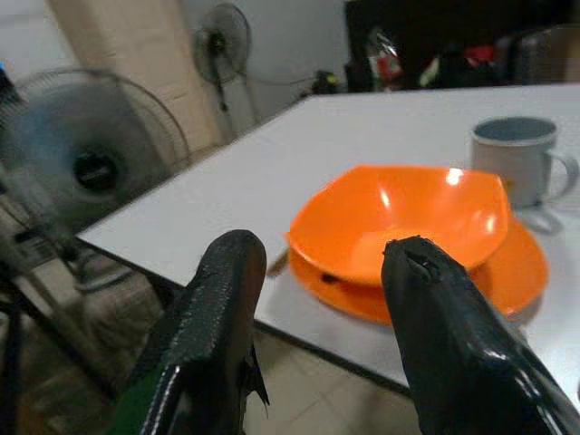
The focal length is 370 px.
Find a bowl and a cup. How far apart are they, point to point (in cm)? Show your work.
Bowl: at (456, 207), depth ≈ 36.0 cm
Cup: at (512, 147), depth ≈ 36.4 cm
Difference in the image plane ≈ 8.4 cm
Depth difference = 36.4 − 36.0 = 0.4 cm
Straight-line distance = √(difference in the image plane² + depth difference²) = √(8.4² + 0.4²) = 8.4 cm
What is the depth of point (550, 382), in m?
0.06
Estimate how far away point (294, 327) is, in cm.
33.1
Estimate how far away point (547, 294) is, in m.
0.31
